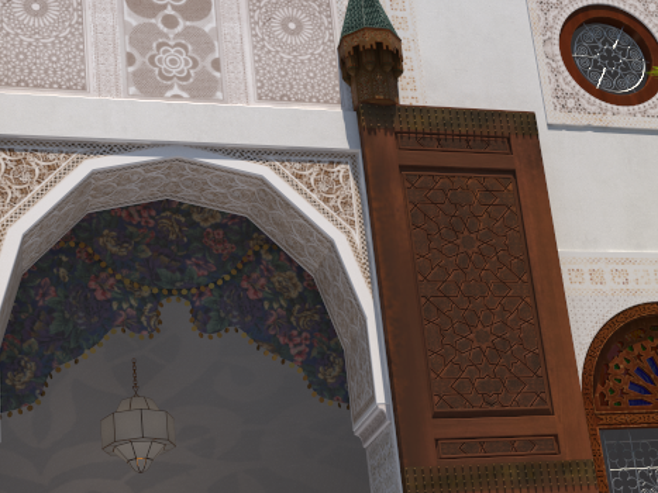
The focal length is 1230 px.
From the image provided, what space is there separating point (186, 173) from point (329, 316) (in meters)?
0.61

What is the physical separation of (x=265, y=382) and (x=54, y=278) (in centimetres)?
230

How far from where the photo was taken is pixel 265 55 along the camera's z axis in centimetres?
385

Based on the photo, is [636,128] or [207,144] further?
[636,128]

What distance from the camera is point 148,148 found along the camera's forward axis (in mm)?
3618

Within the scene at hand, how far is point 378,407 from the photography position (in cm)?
345

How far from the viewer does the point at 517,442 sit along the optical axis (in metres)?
3.44

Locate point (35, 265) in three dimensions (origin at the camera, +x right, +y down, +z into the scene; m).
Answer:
(-0.85, 0.06, 3.69)

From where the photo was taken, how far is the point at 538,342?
3.59 meters

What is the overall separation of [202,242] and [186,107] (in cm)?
41

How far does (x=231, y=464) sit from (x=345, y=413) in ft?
2.02

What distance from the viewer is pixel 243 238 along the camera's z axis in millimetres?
3874

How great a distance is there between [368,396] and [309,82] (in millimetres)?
987

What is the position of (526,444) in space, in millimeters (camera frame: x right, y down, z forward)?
(559, 559, 3441)

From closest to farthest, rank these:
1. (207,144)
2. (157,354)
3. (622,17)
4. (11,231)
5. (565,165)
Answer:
(11,231) < (207,144) < (565,165) < (622,17) < (157,354)

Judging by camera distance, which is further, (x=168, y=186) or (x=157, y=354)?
(x=157, y=354)

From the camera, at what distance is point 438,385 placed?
11.3 feet

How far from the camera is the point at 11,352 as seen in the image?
3564 millimetres

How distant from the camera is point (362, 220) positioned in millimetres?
3689

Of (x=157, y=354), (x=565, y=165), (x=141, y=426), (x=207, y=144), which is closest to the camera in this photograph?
(x=207, y=144)

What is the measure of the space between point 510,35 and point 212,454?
8.25 feet

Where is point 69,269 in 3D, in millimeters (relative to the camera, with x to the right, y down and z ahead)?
(-762, 74, 3723)
